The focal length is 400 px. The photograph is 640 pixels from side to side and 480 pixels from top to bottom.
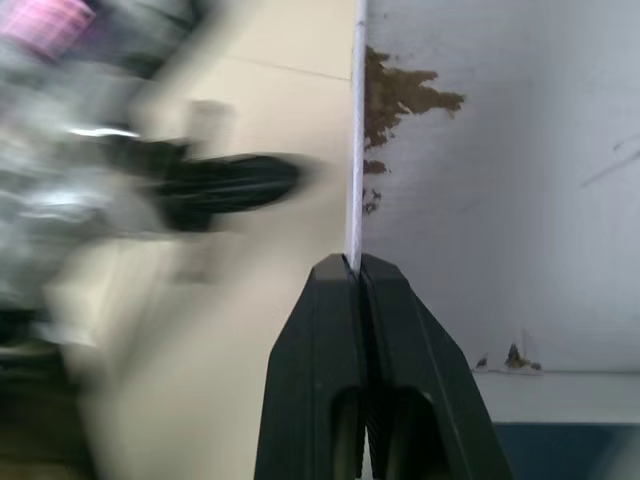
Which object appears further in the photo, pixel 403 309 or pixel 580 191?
pixel 580 191

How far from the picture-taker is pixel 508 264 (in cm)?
12.3

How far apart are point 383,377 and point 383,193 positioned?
7.1cm

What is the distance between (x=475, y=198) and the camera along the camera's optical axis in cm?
12.2

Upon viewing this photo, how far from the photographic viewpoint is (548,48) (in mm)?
132

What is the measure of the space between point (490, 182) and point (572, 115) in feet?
0.130

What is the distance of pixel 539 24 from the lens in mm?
133

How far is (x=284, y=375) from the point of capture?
0.062m

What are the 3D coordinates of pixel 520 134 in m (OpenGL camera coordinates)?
(0.066, 0.034, -0.127)

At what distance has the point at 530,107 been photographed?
0.128 m

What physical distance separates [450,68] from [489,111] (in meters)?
0.019

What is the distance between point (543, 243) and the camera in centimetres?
12.5

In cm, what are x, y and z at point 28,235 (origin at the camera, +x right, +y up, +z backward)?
(-16.9, 0.2, -22.9)

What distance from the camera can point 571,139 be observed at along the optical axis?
129 millimetres

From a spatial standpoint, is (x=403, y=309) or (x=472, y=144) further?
(x=472, y=144)

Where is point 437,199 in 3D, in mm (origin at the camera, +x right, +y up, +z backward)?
(37, 12, -121)

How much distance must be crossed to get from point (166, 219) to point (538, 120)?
18.0 centimetres

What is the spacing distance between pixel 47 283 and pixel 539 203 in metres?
0.273

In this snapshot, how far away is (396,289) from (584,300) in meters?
0.087

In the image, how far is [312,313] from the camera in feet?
0.232

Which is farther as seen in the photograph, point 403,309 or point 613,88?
point 613,88
